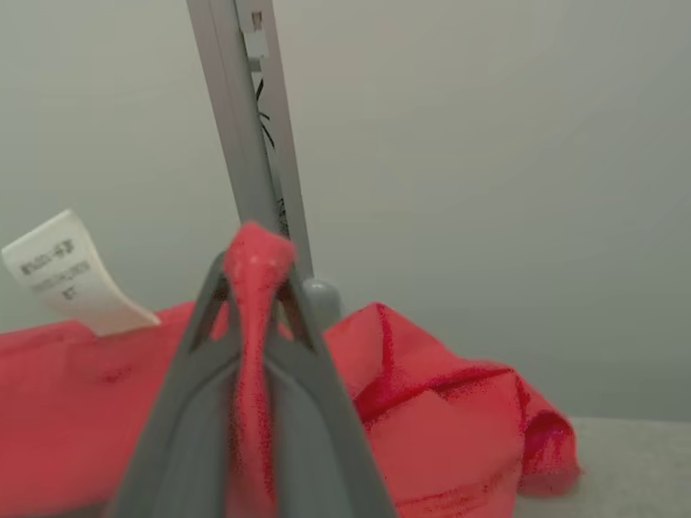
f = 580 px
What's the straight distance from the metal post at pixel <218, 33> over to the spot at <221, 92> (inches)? 1.9 in.
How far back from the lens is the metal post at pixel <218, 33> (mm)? 428 mm.
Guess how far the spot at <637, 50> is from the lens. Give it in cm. 40.2 cm.
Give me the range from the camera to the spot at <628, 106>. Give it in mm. 424 mm.
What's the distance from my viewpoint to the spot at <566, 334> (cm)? 54.5 cm.
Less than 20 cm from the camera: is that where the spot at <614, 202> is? No.
